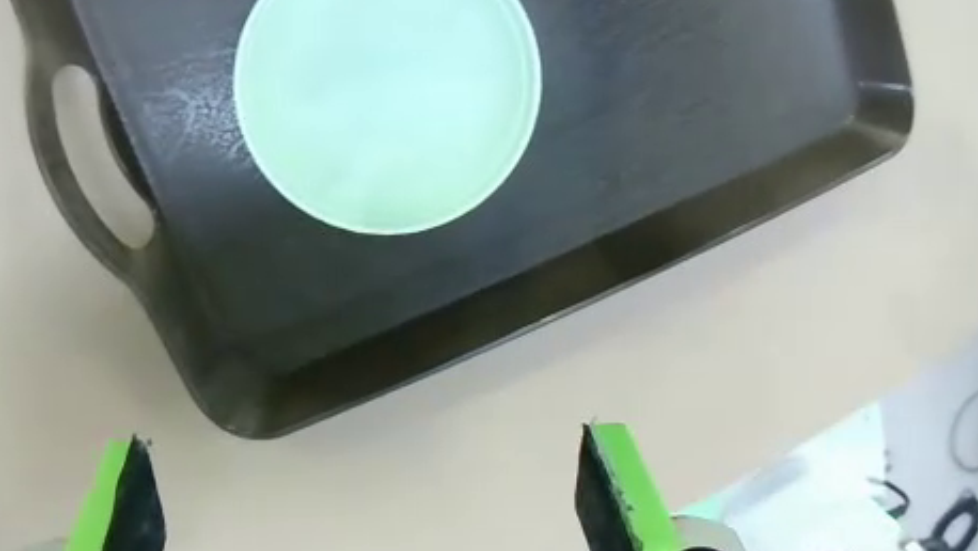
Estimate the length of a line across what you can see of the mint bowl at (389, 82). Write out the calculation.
True span ≈ 11.4 cm
Edges: (233, 83), (541, 83)
Span in the image = 541 − 233 = 308 px
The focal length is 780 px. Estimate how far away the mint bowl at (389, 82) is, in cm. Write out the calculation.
Distance = focal length × true span ÷ span in the image = 780 × 11.4 ÷ 308 = 28.9 cm
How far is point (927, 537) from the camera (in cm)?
167.5
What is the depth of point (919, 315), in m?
0.415
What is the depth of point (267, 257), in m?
0.342
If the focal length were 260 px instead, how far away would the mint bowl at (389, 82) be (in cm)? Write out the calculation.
Distance = focal length × true span ÷ span in the image = 260 × 11.4 ÷ 308 = 9.6 cm
